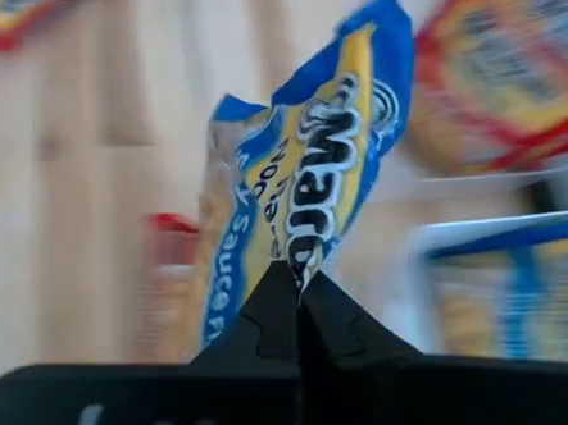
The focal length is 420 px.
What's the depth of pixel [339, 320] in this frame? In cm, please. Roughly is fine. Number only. 7
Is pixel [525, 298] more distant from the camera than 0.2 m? yes
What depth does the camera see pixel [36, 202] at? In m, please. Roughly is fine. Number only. 0.27
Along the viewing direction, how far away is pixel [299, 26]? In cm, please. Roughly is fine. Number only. 38
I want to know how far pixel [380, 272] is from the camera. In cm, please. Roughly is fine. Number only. 32
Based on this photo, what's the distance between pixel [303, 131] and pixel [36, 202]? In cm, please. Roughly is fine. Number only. 23
